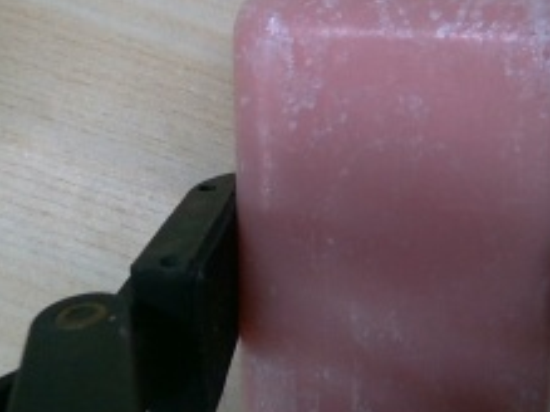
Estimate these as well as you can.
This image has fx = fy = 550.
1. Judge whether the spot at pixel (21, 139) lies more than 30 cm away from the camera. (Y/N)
N
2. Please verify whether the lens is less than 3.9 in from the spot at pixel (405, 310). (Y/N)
Y
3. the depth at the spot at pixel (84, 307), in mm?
approx. 73 mm
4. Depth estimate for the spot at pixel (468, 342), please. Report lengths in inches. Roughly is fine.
approx. 3 in
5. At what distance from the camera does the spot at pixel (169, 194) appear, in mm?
approx. 119 mm
